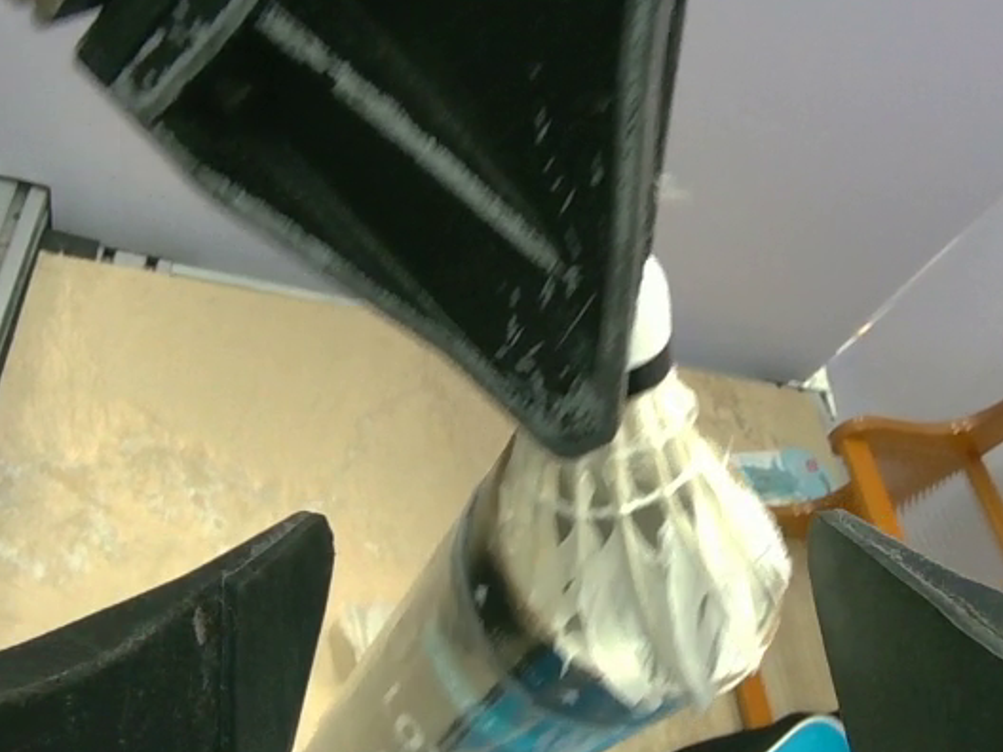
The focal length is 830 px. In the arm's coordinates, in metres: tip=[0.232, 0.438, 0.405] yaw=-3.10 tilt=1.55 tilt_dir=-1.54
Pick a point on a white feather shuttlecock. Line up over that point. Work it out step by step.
White feather shuttlecock: pixel (643, 549)
Where the gripper would land: (568, 524)
Offset right in the picture ≈ 0.012 m
Offset up in the picture ≈ -0.003 m
Picture right, in the arm's axes = (cos(yaw), sin(yaw)) = (cos(-3.10), sin(-3.10)) = (-0.999, -0.042)
Picture up, in the arm's axes = (-sin(yaw), cos(yaw)) = (0.042, -0.999)
Move = offset right * picture right + offset up * picture up = 0.012 * (-0.999, -0.042) + (-0.003) * (0.042, -0.999) = (-0.012, 0.002) m
Target = tip + move = (0.232, 0.438) + (-0.012, 0.002) = (0.220, 0.440) m
Distance to move = sqrt((-0.012)^2 + 0.002^2) = 0.012 m
Lined up to begin with (within 0.02 m)? 0.012 < 0.02, so yes
